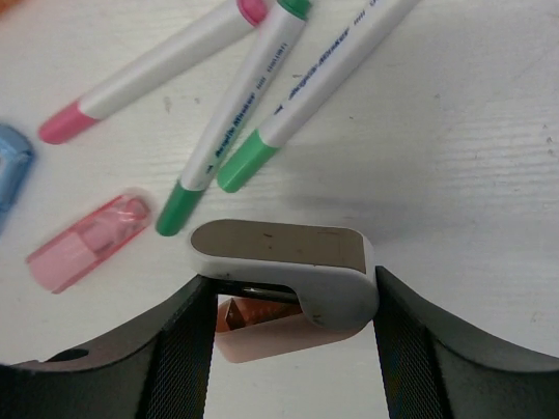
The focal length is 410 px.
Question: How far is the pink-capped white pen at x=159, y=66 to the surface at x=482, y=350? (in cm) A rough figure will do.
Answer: 16 cm

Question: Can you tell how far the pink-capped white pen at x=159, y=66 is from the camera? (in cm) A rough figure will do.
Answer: 17 cm

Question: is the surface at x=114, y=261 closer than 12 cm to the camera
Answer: nope

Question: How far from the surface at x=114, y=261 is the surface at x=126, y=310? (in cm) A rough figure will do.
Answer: 3 cm

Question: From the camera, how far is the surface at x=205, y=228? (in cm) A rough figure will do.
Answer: 14 cm

